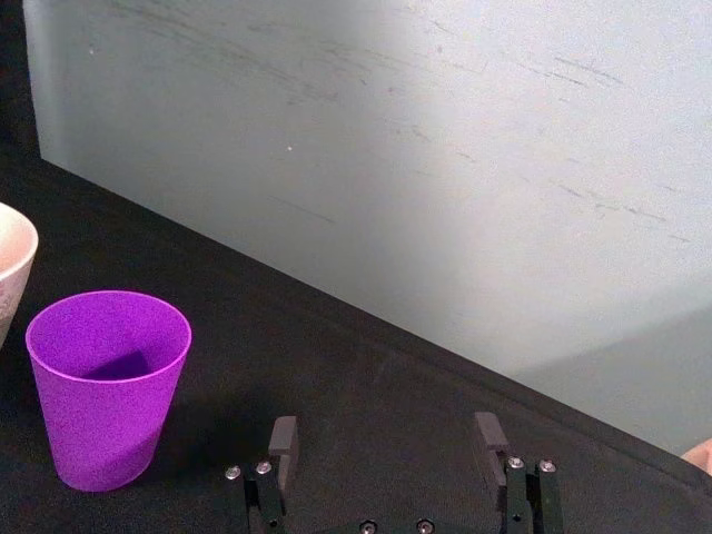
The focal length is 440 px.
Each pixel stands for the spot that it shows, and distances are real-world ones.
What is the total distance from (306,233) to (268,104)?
0.218 meters

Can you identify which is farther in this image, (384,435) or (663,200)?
(663,200)

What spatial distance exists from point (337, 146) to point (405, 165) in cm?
11.2

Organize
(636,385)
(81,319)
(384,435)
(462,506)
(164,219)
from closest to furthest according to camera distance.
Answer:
(81,319) → (462,506) → (384,435) → (164,219) → (636,385)

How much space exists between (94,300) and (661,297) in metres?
0.693

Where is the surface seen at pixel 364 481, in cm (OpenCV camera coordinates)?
(0.6, 13.3, 27.1)

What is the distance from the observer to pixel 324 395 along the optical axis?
1.053ft

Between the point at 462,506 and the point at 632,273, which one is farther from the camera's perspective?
the point at 632,273

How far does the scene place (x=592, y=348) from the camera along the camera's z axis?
0.676 m

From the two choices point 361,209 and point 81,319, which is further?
point 361,209

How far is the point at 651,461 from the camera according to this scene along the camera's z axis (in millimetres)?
363

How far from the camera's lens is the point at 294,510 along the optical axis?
9.46 inches

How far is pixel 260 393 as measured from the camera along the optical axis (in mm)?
305

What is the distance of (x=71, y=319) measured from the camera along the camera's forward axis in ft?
0.661

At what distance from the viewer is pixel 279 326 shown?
0.372 m

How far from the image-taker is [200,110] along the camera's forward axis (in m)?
0.739

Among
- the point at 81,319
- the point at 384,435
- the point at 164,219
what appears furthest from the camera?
the point at 164,219

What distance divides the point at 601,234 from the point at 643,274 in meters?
0.083

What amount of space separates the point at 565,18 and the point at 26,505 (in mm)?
678

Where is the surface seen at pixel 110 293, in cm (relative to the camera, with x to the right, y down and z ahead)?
(-11.8, 1.2, 21.1)

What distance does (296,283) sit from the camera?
1.416ft

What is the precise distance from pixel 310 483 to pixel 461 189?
1.634ft

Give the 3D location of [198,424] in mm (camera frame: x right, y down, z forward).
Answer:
(-97, 97, 269)
